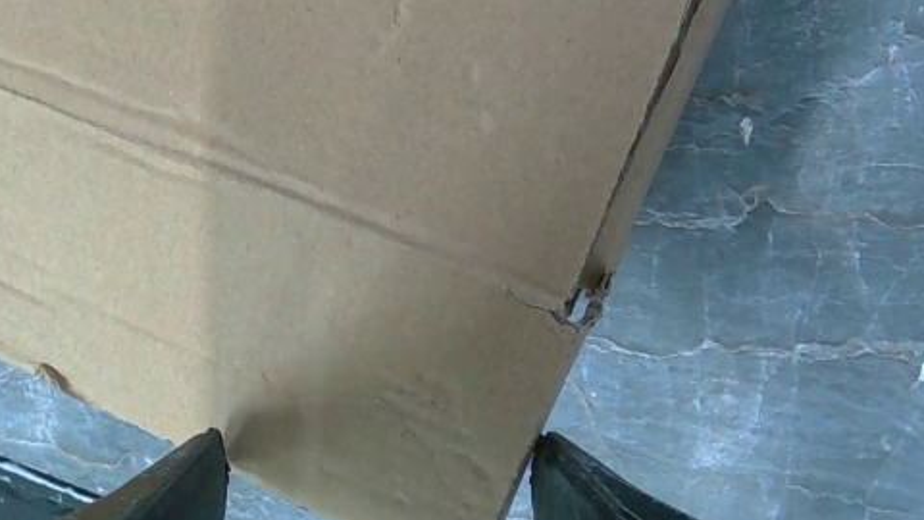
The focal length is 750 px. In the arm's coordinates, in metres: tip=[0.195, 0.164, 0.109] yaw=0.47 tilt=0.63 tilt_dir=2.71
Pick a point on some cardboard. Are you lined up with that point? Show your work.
Cardboard: at (289, 178)
Spot straight below the gripper: (375, 453)
Gap right in the picture ≈ -0.012 m
Gap up in the picture ≈ 0.054 m
Picture right, in the arm's axes = (cos(yaw), sin(yaw)) = (cos(0.47), sin(0.47)) = (0.892, 0.453)
Picture up, in the arm's axes = (-sin(yaw), cos(yaw)) = (-0.453, 0.892)
Move = gap right · picture right + gap up · picture up = -0.012 · (0.892, 0.453) + 0.054 · (-0.453, 0.892) = (-0.035, 0.043) m
Target = tip + move = (0.195, 0.164) + (-0.035, 0.043) = (0.160, 0.207) m
Length of the move = √((-0.035)² + 0.043²) = 0.055 m
Lined up (within 0.02 m)? 0.055 ≥ 0.02, so no
